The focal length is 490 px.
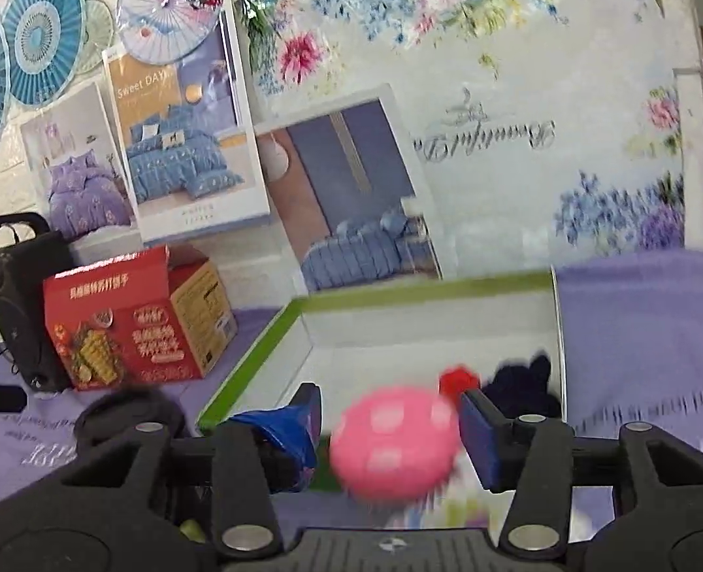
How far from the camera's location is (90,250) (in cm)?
67.0

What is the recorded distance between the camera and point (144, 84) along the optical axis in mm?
549

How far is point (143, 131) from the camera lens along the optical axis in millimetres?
571

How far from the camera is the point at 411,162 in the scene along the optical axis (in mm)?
488

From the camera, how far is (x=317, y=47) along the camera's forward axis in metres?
0.489

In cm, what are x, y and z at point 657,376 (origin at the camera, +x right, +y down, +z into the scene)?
(25.1, 7.7, 34.0)

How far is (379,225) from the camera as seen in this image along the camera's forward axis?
0.548 meters

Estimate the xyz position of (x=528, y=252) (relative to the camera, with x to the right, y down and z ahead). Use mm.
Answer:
(198, -38, 522)

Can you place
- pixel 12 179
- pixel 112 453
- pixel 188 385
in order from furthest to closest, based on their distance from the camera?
pixel 12 179 → pixel 188 385 → pixel 112 453

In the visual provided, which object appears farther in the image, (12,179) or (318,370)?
(12,179)

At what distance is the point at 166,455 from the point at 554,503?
0.221 feet

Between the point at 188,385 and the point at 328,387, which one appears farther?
the point at 188,385

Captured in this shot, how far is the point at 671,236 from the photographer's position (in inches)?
18.68

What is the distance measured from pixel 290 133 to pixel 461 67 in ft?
0.648

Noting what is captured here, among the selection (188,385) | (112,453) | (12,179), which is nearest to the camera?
(112,453)

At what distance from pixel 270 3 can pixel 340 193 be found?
0.238 meters

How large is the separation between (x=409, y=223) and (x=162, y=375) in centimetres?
34.9

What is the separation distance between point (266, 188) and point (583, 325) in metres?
0.380

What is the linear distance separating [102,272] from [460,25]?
49.7cm

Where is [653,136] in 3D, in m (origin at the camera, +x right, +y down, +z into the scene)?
(0.325, -0.164, 0.439)

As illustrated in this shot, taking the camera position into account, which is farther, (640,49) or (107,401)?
(640,49)

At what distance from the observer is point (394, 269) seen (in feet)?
1.871

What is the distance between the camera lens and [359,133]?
48.7 centimetres
